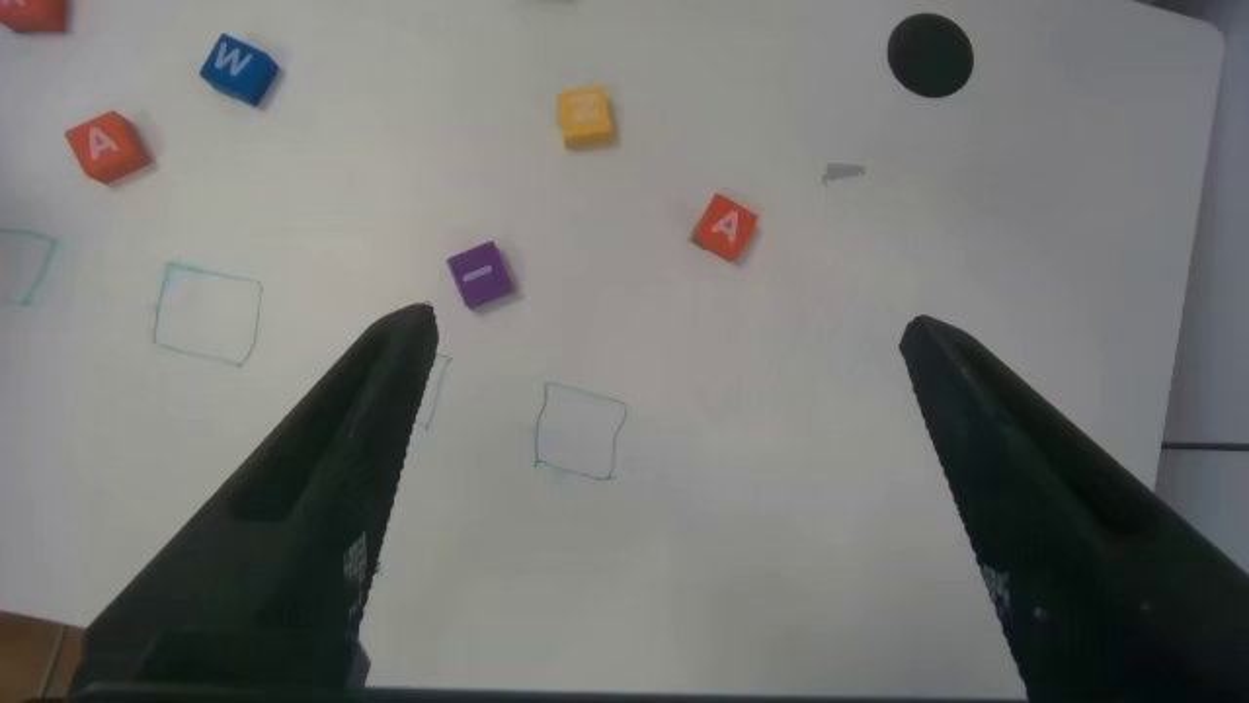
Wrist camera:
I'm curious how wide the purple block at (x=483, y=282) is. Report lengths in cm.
About 2.9 centimeters.
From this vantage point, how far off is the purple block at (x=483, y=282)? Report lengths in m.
It's roughly 0.367 meters from the lens.
